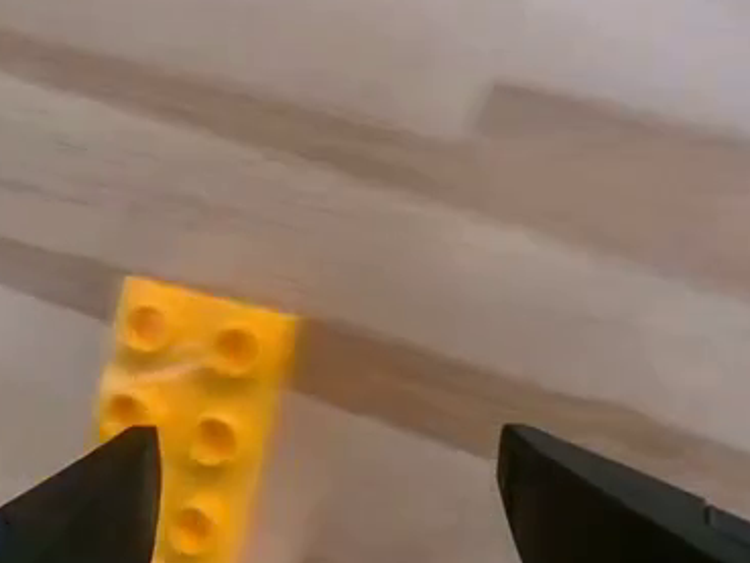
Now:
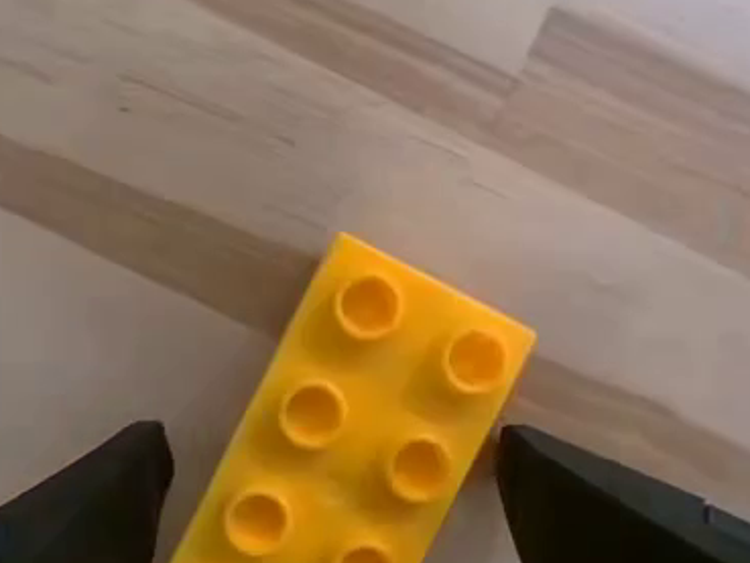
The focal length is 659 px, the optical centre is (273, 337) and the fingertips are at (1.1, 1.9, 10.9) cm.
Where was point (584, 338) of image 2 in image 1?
[552, 358]
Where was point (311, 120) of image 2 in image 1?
[300, 206]
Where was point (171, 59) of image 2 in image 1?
[178, 174]
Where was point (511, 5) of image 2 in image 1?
[446, 86]
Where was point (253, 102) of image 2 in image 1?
[246, 198]
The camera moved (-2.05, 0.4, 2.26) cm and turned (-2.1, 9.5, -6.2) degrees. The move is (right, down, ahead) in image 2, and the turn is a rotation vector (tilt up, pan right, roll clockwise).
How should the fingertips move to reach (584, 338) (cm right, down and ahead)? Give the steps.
In image 1: (552, 358)
Lens distortion: small
With the camera's turn undone = (552, 358) rotated by (2.1, -9.5, 6.2) degrees = (428, 356)
Disparity in x = 428 - 584 = -156 px
Pixels from centre = 428 - 273 = 155 px
Depth = (focal length · move right - pixels from centre · move ahead) / disparity = (659 · (-2.05) - 155 · 2.26) / (-156) = (-1350.95 - 350.3) / (-156) = -1701.25 / (-156) = 10.9 cm
Right of the camera = (x - centre x) · depth / focal length = (584 - 273) · 10.9 / 659 = 5.1 cm
Down from the camera = (y - centre y) · depth / focal length = (338 - 337) · 10.9 / 659 = 0.0 cm
From the fingertips = (right, down, depth) - fingertips = (5.1, 0.0, 10.9) - (1.1, 1.9, 10.9) = (4.0, -1.9, 0.0) cm
Between the fingers? maybe
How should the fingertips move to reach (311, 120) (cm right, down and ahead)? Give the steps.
In image 1: (300, 206)
Lens distortion: small
With the camera's turn undone = (300, 206) rotated by (2.1, -9.5, 6.2) degrees = (206, 178)
Disparity in x = 206 - 311 = -105 px
Pixels from centre = 206 - 273 = -67 px
Depth = (focal length · move right - pixels from centre · move ahead) / disparity = (659 · (-2.05) - (-67) · 2.26) / (-105) = (-1350.95 - (-151.42)) / (-105) = -1199.53 / (-105) = 11.4 cm
Right of the camera = (x - centre x) · depth / focal length = (311 - 273) · 11.4 / 659 = 0.7 cm
Down from the camera = (y - centre y) · depth / focal length = (120 - 337) · 11.4 / 659 = -3.8 cm
From the fingertips = (right, down, depth) - fingertips = (0.7, -3.8, 11.4) - (1.1, 1.9, 10.9) = (-0.4, -5.7, 0.5) cm
Between the fingers? no
